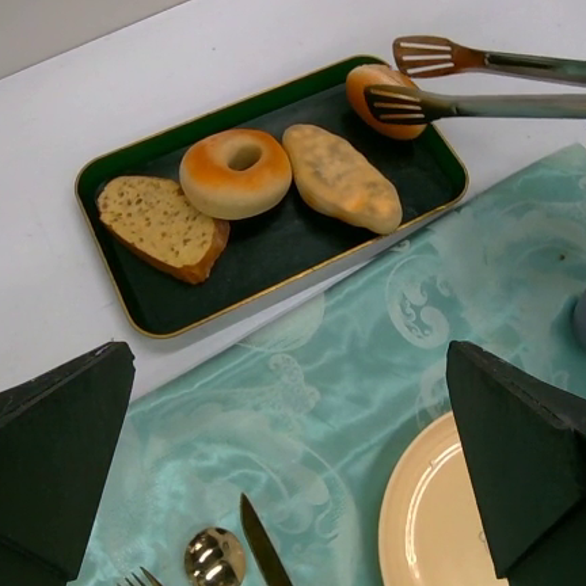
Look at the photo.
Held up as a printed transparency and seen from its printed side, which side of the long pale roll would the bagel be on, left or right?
Left
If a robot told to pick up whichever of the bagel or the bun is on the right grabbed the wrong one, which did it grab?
The bagel
